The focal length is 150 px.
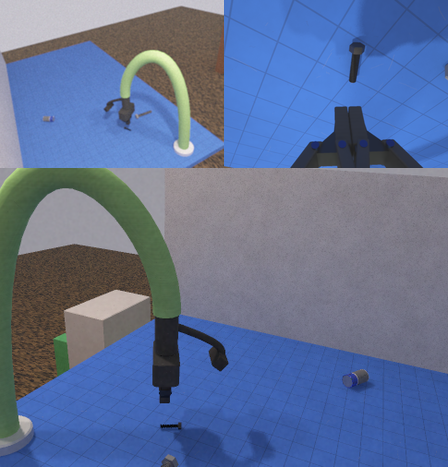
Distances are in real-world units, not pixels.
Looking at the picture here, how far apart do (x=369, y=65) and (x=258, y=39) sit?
0.110 meters

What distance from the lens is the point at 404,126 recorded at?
225 mm

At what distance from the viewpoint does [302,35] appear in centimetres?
13.7

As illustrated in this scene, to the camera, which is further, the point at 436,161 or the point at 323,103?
the point at 436,161

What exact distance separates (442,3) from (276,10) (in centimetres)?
13.5

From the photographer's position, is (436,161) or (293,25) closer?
(293,25)

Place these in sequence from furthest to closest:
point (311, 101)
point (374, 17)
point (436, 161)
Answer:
point (436, 161), point (311, 101), point (374, 17)

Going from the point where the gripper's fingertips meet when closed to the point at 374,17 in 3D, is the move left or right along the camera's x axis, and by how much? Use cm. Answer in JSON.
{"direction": "right", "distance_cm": 2.4}

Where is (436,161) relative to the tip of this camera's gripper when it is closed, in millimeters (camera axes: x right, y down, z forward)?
(193, 131, 185)

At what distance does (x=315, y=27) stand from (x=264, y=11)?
0.139 feet

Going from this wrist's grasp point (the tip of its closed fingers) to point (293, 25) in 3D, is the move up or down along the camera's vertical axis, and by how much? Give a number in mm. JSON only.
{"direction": "up", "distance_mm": 74}

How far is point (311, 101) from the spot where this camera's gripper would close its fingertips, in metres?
0.084

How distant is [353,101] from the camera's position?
19.0 centimetres

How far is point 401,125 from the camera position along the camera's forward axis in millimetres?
224

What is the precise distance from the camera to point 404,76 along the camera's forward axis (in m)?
0.167

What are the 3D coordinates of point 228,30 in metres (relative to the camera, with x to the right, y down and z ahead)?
(-0.095, -0.047, 0.132)

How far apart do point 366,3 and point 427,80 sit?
0.112 m

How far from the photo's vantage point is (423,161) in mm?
300

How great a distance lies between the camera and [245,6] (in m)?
0.121

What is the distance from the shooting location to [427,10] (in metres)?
0.125

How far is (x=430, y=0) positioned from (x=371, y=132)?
0.183 metres

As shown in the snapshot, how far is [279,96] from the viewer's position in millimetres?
183

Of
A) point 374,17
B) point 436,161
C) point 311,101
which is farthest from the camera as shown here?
point 436,161

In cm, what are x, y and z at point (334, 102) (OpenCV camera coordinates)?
(-0.2, 2.3, 19.1)

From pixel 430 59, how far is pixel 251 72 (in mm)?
186

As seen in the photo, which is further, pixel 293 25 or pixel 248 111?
pixel 248 111

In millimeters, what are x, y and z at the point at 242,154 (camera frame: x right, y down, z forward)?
(-168, 128, 272)
